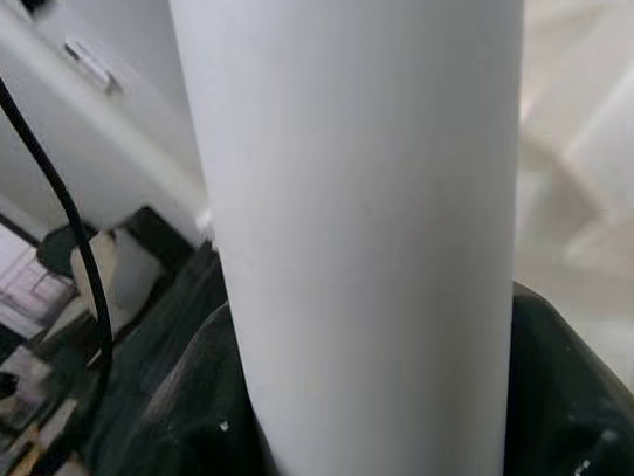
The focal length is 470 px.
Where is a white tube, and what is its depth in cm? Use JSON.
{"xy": [355, 108], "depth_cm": 5.0}
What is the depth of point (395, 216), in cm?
5.1
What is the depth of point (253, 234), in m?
0.054
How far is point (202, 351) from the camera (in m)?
0.066
